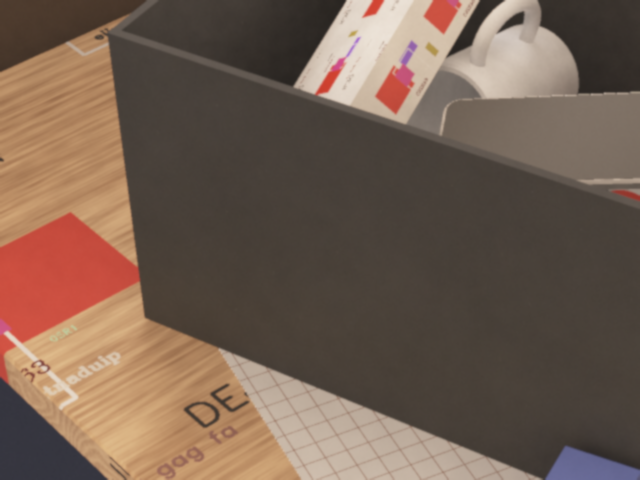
The 3D distance between the point at <273, 68> and the point at <501, 39> comes to 0.17 m.
The photo places the point at <637, 192> at a depth of 1.30 m.
Measured point to point, the point at <423, 319> and the point at <160, 308> are 0.21 m apart.
Relative to the camera, the point at <273, 68> sits at a depth of 1.33 m.
